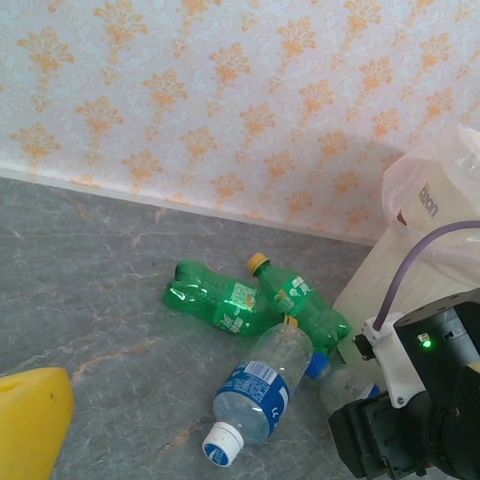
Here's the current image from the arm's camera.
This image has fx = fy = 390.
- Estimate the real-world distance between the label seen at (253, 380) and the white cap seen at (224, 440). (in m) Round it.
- 0.06 m
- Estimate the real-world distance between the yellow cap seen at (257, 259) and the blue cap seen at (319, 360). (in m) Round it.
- 0.16 m
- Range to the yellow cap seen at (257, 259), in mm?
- 539 mm
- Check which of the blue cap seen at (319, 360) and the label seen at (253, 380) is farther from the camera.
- the blue cap
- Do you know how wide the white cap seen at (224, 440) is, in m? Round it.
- 0.03 m
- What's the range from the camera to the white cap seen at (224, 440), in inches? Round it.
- 13 in
